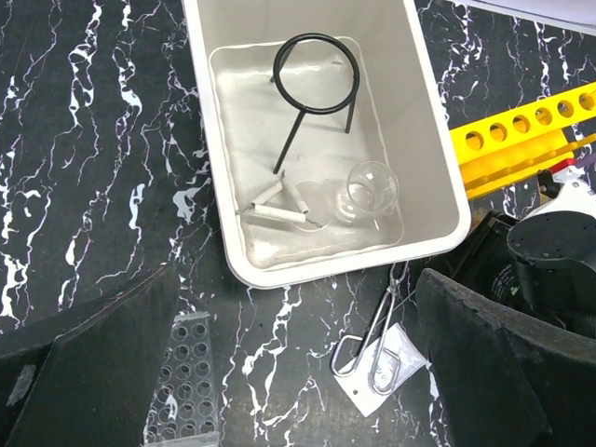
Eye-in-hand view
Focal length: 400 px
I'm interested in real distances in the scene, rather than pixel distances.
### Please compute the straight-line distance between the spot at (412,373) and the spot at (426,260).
about 13.5cm

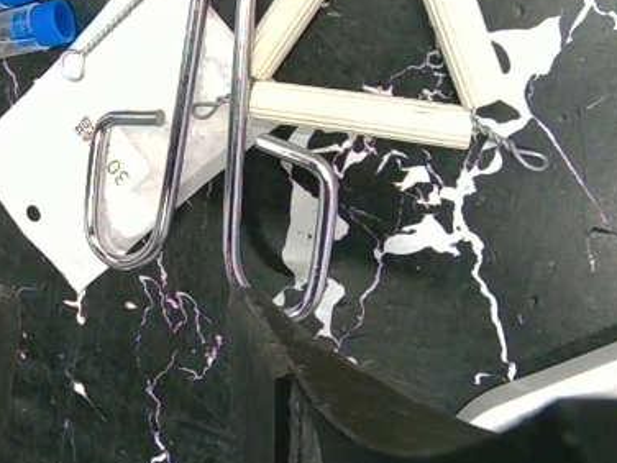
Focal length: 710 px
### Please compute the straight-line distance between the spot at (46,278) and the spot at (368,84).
about 12.5cm

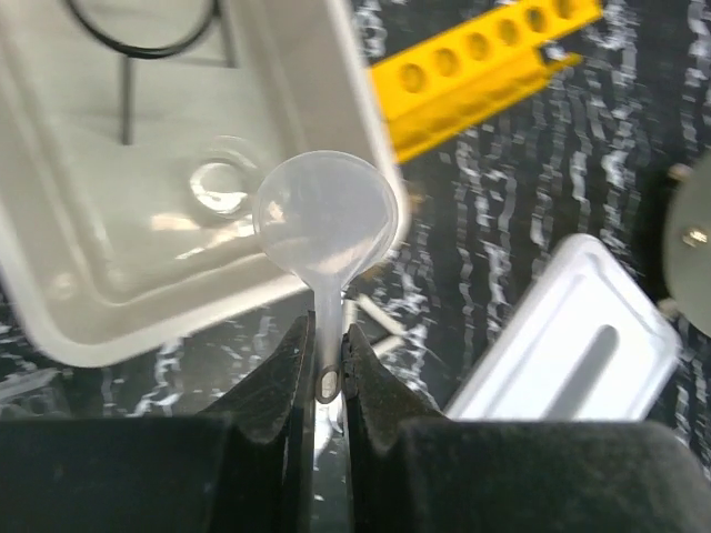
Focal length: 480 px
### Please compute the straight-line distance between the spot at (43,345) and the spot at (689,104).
about 70.4cm

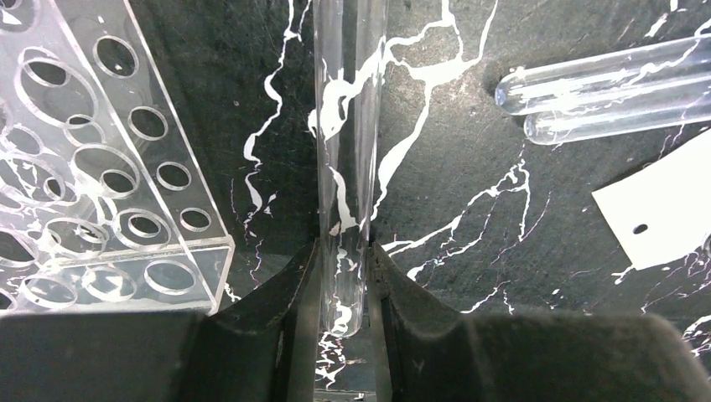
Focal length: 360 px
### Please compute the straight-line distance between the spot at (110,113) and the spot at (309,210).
about 7.0cm

